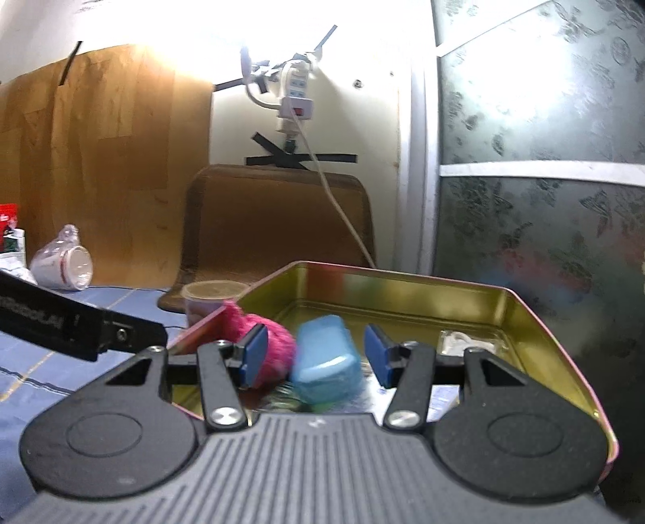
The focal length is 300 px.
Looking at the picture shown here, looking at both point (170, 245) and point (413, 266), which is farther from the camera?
point (413, 266)

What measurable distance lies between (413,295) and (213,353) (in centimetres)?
33.5

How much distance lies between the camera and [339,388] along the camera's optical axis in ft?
0.633

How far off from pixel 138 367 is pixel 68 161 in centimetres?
69.0

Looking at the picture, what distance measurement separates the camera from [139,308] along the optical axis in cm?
41.0

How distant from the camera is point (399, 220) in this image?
0.646m

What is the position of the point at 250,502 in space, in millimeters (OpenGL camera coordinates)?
(-10, -38, -35)

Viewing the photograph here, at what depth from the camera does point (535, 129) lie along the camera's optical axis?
30.6 cm

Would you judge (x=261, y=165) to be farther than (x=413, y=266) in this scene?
No

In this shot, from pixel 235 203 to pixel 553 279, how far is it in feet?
1.762

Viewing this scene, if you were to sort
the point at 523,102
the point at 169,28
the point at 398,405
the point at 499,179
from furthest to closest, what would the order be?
the point at 169,28 > the point at 499,179 > the point at 523,102 > the point at 398,405

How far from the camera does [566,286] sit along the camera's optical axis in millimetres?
279

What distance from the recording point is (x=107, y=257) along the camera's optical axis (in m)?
0.542

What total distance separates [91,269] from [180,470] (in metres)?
0.649

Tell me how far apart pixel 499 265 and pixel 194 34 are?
745mm

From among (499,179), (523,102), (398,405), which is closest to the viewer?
(398,405)

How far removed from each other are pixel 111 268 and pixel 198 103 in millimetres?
390

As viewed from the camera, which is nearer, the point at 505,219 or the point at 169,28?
the point at 505,219

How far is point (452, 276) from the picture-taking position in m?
0.535

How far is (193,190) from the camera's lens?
546mm

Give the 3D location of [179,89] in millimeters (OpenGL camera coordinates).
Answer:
(-277, 349, -502)

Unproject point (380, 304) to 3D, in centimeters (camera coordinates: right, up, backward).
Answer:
(8.9, -6.0, -39.7)

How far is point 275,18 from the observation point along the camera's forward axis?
1.671ft
